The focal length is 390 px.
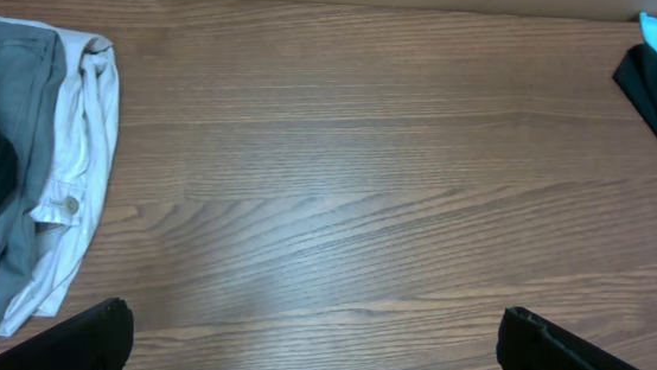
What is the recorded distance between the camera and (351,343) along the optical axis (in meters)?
0.41

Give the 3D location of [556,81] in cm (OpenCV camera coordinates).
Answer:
(32.8, -15.0, 56.0)

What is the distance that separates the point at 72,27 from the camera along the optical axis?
0.41 meters

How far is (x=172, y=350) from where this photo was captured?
364 mm

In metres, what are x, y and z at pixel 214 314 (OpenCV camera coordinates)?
(-0.114, 0.129, 0.380)

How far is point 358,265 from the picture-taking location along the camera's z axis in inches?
16.83

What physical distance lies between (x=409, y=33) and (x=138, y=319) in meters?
0.47

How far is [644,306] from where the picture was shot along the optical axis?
19.83 inches

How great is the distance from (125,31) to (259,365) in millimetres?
391

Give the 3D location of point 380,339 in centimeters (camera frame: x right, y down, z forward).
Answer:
(5.5, 16.6, 41.4)

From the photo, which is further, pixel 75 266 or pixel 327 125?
pixel 327 125

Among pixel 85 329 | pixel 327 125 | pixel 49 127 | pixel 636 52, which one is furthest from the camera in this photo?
pixel 636 52

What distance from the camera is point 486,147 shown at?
1.654ft

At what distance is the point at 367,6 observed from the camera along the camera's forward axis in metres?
0.51

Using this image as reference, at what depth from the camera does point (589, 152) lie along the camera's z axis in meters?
0.54

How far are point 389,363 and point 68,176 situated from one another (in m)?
0.37

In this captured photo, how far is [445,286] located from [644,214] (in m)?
0.33

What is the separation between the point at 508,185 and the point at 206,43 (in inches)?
16.19

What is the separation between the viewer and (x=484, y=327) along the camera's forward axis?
44.5 centimetres

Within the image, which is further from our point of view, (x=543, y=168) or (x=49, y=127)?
(x=543, y=168)

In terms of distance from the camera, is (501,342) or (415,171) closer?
(501,342)

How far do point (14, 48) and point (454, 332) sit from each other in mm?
503

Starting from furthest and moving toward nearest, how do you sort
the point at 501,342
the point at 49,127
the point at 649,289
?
the point at 649,289 → the point at 49,127 → the point at 501,342
